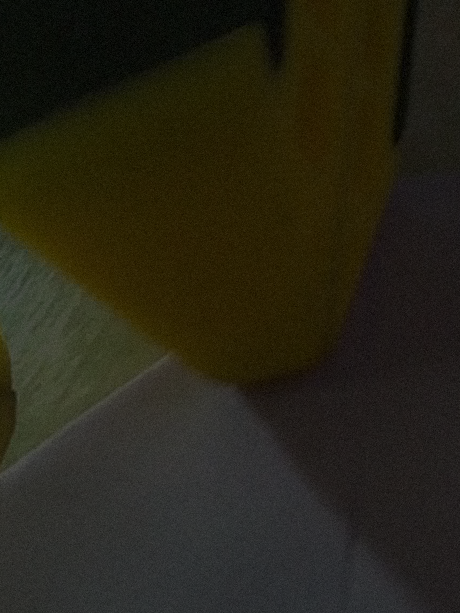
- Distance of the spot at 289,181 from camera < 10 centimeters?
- Yes.
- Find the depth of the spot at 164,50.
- 7.5 centimeters.
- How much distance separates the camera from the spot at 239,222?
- 8.3 centimeters.
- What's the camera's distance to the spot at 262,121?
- 7.5 centimeters.
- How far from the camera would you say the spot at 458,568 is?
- 7.4 centimeters.
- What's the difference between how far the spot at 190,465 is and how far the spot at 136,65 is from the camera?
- 2.0 centimeters.
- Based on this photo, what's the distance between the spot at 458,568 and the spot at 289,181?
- 4.0 centimeters.
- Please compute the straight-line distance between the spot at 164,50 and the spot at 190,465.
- 4.6 centimeters.
